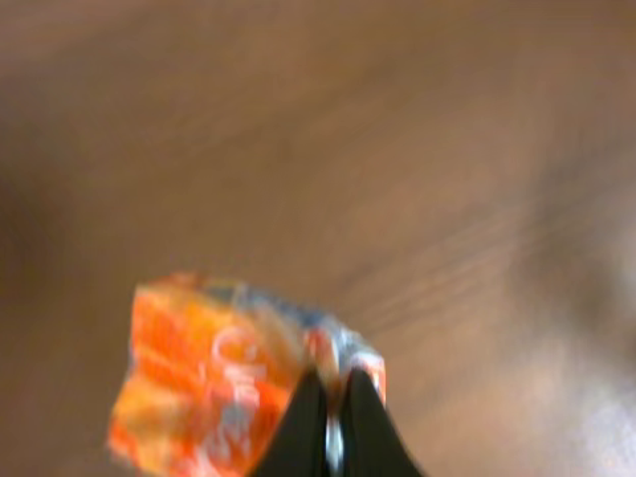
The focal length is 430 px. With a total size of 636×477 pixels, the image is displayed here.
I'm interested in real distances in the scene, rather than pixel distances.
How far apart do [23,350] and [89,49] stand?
0.201m

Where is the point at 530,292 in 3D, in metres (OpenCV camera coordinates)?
(0.145, 0.037, 0.284)

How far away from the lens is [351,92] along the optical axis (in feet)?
0.958

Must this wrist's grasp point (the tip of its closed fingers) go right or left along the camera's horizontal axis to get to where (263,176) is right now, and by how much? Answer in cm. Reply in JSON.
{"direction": "left", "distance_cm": 4.0}

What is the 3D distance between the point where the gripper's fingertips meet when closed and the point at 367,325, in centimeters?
19.1

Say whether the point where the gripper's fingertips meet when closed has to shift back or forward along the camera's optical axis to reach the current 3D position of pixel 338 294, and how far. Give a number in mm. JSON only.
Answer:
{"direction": "forward", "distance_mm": 189}

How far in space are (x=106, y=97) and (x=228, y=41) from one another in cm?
8.9

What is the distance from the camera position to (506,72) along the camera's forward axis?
0.293 m

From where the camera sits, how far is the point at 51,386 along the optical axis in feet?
0.917

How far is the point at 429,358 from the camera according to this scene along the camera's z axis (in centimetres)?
28.2

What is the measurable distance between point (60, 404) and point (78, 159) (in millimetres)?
158

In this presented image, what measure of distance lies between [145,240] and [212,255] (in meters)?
0.045

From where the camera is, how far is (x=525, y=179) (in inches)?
11.37

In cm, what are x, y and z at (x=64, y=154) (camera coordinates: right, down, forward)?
(-16.6, -5.5, 28.9)

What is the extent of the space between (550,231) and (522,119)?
0.261 ft

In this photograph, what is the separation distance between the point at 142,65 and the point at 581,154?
0.306m

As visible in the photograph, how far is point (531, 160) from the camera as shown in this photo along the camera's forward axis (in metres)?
0.290

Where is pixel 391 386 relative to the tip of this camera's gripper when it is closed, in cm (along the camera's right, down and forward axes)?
(4.5, 6.3, 18.6)

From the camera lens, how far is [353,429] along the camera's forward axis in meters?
0.070

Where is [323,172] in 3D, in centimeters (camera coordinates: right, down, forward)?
(0.4, -4.4, 28.9)

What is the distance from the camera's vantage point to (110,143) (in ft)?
0.950

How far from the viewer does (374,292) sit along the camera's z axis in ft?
0.932
